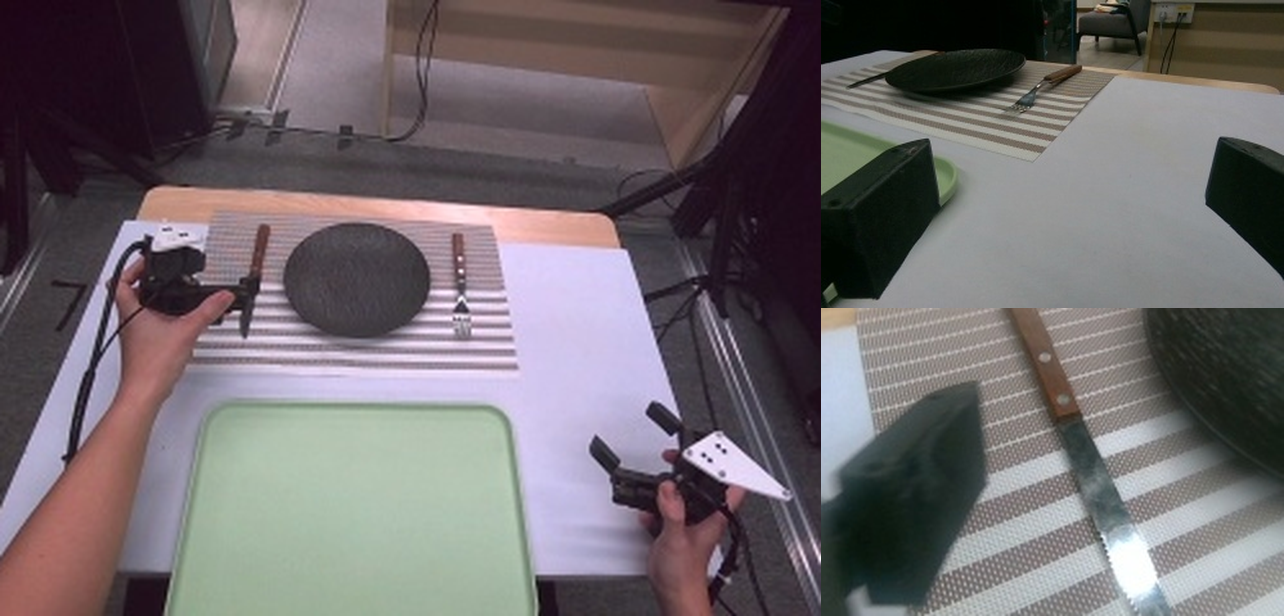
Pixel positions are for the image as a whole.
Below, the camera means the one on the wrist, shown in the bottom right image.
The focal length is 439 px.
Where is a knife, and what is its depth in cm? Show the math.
Position in the image: (1091, 468)
Edge pixels: (1070, 471), (1102, 458)
Apparent size = √((1102 - 1070)² + (471 - 458)²) = 35 px
Physical size ≈ 1.5 cm
Depth = focal length · physical size / apparent size = 439 · 1.5 / 35 = 18.8 cm
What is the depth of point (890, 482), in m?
0.065
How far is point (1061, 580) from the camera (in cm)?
16.4
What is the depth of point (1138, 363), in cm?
23.7
